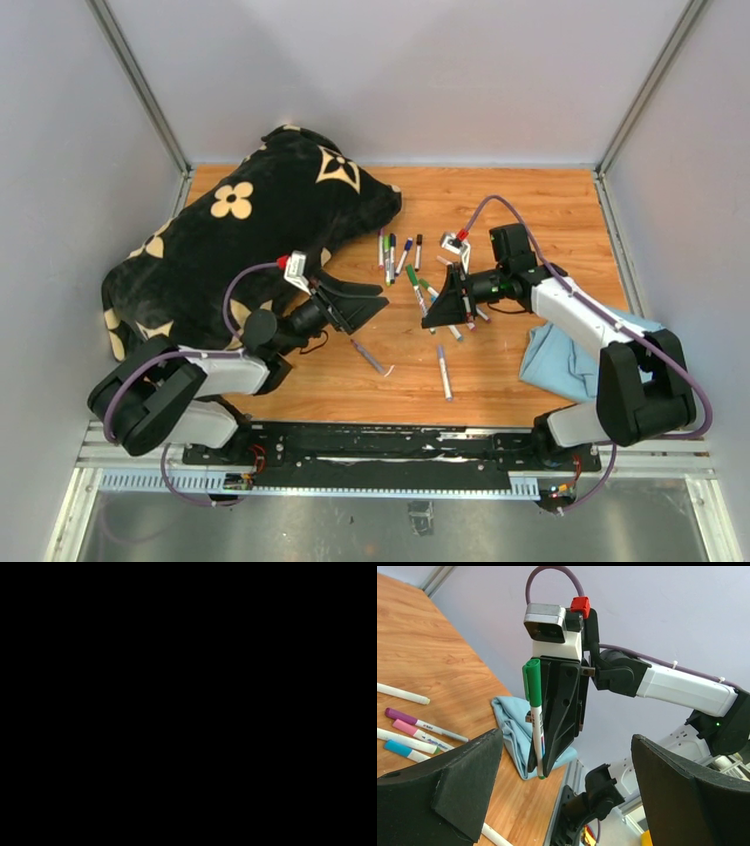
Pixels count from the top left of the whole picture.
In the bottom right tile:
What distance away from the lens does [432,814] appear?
7.3 cm

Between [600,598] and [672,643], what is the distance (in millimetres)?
261

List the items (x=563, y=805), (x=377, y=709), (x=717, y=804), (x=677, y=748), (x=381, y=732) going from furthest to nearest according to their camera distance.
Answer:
(x=563, y=805)
(x=677, y=748)
(x=377, y=709)
(x=381, y=732)
(x=717, y=804)

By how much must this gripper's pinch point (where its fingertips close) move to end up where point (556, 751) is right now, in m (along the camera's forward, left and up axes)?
(0.114, 0.012, -0.031)

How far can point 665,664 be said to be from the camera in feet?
1.25

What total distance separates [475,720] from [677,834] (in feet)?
1.55

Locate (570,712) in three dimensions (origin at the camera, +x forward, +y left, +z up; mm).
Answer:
(277, -4, -5)

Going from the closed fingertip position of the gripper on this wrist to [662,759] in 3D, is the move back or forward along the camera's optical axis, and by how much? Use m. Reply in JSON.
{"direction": "back", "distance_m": 0.052}

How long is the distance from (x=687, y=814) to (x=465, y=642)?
0.77 metres

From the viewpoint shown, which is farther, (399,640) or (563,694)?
(399,640)

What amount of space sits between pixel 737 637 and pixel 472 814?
0.83 meters

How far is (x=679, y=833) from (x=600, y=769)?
43.0cm

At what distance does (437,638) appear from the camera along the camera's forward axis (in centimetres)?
59.1

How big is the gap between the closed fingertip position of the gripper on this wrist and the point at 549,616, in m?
0.14

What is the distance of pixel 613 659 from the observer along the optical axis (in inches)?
13.37

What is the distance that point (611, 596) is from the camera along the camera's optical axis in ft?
2.27

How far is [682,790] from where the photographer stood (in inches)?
3.18

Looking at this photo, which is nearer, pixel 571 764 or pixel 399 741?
pixel 399 741

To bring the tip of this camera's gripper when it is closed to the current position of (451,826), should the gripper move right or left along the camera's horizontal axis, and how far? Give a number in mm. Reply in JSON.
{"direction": "left", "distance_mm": 43}

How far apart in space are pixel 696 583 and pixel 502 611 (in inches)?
23.40

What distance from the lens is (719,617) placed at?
661mm

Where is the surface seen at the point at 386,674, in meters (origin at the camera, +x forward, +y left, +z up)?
(0.376, 0.303, 0.057)

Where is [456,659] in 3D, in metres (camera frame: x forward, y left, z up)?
(0.600, 0.292, 0.129)

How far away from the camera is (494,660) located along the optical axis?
784 millimetres

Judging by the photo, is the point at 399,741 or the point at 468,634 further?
the point at 468,634

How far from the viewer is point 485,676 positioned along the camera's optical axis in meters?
0.67

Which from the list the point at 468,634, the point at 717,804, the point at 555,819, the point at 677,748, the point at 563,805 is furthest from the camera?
the point at 468,634
